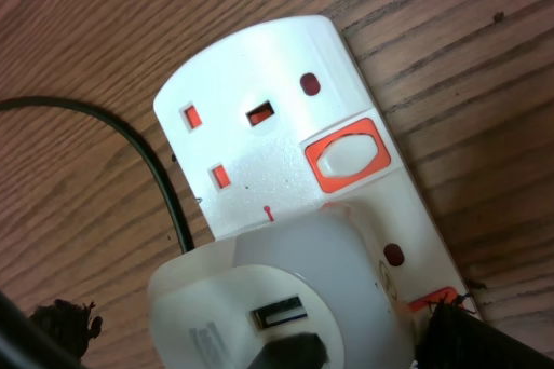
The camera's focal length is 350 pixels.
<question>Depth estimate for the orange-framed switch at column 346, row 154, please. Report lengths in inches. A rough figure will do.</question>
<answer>That's 4 inches.</answer>
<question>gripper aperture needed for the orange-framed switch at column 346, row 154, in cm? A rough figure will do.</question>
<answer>The orange-framed switch at column 346, row 154: about 2 centimeters.</answer>
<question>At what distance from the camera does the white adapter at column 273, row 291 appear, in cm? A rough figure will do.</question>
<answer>Roughly 8 centimeters.</answer>
